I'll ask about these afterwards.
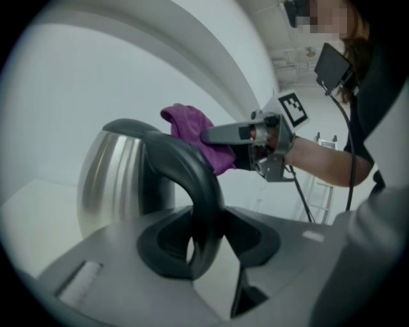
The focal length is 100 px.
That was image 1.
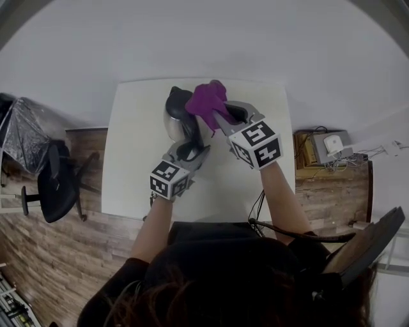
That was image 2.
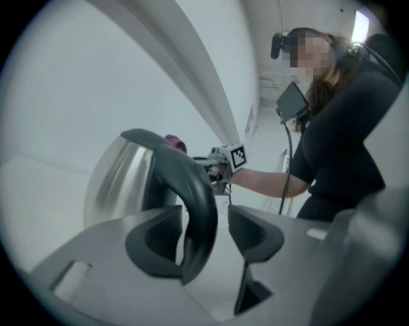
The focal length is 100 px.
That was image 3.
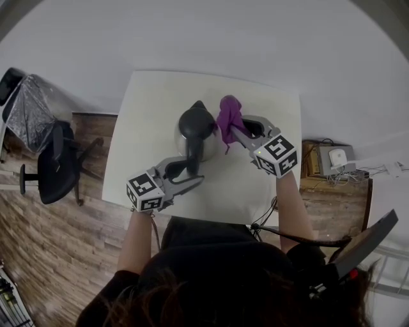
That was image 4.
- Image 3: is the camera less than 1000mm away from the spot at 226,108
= Yes
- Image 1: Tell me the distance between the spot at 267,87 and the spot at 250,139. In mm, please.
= 972
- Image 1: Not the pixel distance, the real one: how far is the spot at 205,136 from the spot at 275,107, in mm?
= 111
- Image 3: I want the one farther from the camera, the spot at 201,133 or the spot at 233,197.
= spot at 233,197
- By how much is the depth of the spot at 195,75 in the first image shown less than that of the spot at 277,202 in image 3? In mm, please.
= 861
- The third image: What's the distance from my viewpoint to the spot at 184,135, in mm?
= 530
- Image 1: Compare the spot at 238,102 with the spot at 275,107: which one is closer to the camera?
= spot at 275,107
